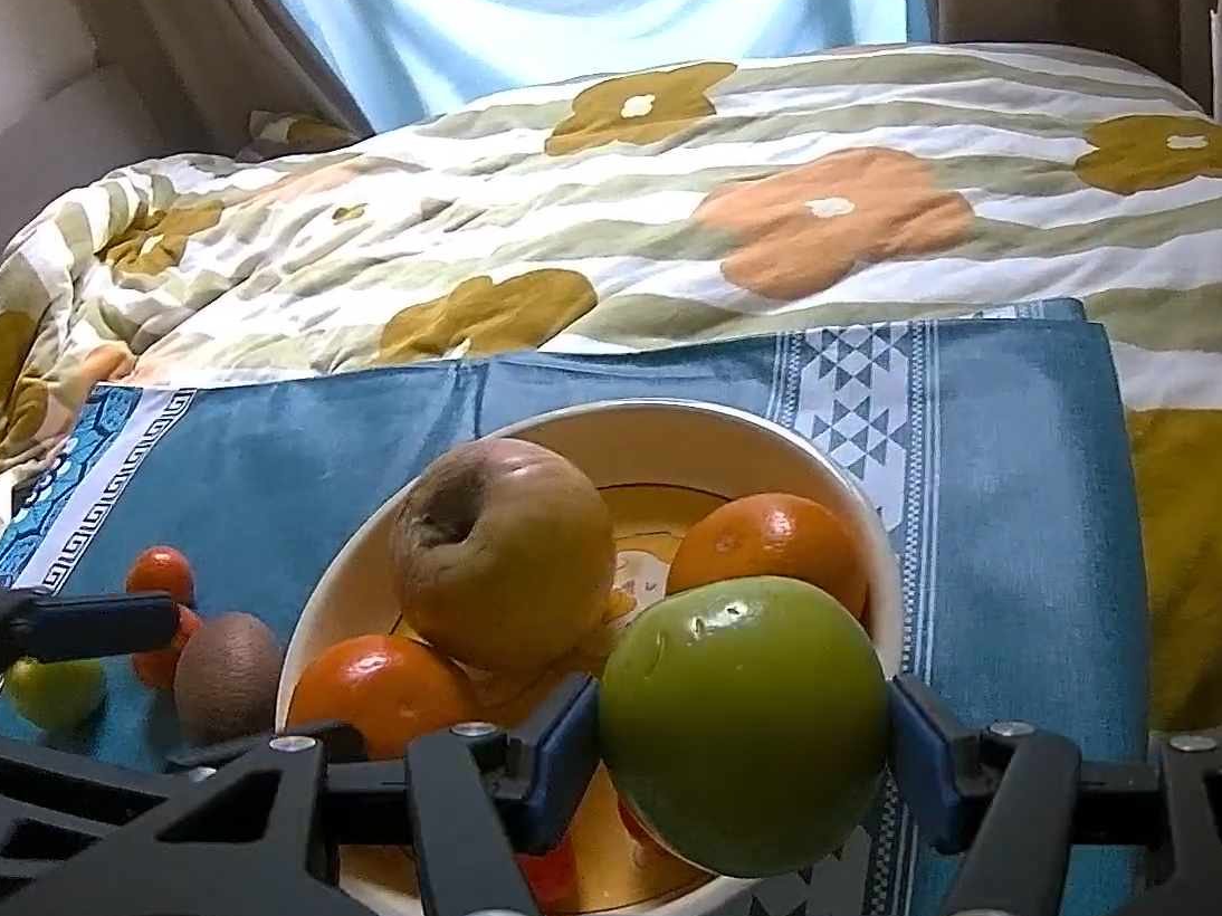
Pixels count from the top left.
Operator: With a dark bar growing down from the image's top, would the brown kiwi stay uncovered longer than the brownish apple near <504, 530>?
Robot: yes
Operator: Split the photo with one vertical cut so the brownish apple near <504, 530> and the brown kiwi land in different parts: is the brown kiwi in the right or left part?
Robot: left
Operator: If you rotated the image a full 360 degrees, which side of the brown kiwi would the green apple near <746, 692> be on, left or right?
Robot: right
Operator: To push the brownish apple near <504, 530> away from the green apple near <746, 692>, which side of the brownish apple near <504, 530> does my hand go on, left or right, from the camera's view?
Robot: right
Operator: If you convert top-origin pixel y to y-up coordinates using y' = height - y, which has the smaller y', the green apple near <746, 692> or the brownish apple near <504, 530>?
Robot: the green apple
